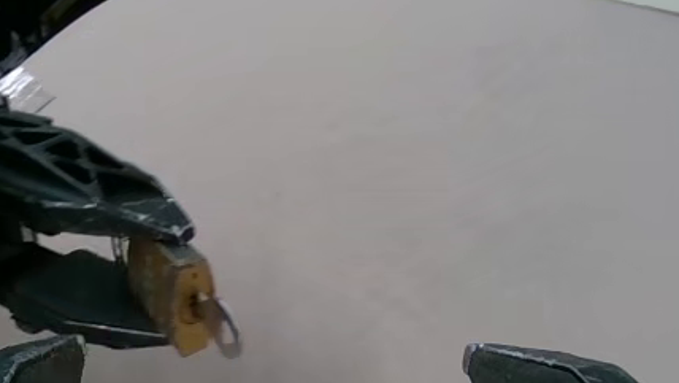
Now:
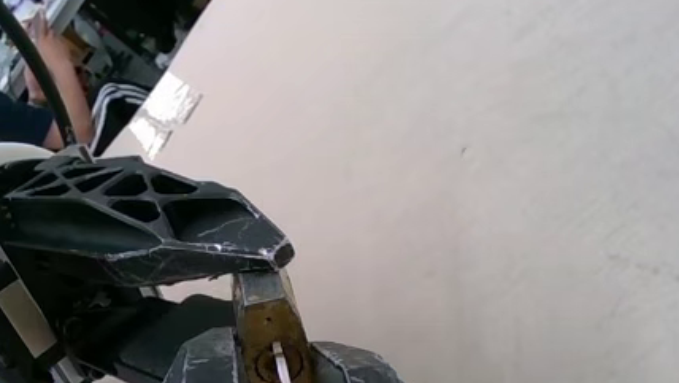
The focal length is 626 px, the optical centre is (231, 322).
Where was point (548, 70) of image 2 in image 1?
[359, 159]
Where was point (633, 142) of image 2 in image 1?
[409, 223]
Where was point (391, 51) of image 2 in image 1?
[241, 111]
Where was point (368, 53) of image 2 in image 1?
[222, 107]
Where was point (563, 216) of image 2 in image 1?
[354, 266]
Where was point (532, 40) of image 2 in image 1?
[352, 134]
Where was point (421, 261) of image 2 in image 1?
[239, 280]
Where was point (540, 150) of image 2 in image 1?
[344, 214]
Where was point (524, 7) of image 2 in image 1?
[350, 108]
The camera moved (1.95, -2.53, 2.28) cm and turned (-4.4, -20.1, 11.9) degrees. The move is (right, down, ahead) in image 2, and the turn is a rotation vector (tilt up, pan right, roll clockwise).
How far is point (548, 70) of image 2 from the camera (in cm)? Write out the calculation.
Match in image 1: (359, 159)
Lens distortion: small
Without the rotation = (359, 159) rotated by (4.4, 20.1, -11.9) degrees = (571, 27)
Shift in y = 27 - 70 = -43 px
Pixels from centre = 27 - 322 = -295 px
Depth = (focal length × move down - pixels from centre × move ahead) / shift = (626 × (-2.53) - (-295) × 2.28) / (-43) = (-1583.78 - (-672.6)) / (-43) = -911.18 / (-43) = 21.2 cm
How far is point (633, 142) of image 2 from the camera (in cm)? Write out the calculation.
Match in image 1: (409, 223)
Lens distortion: small
Without the rotation = (409, 223) rotated by (4.4, 20.1, -11.9) degrees = (653, 82)
Shift in y = 82 - 142 = -60 px
Pixels from centre = 82 - 322 = -240 px
Depth = (focal length × move down - pixels from centre × move ahead) / shift = (626 × (-2.53) - (-240) × 2.28) / (-60) = (-1583.78 - (-547.2)) / (-60) = -1036.58 / (-60) = 17.3 cm
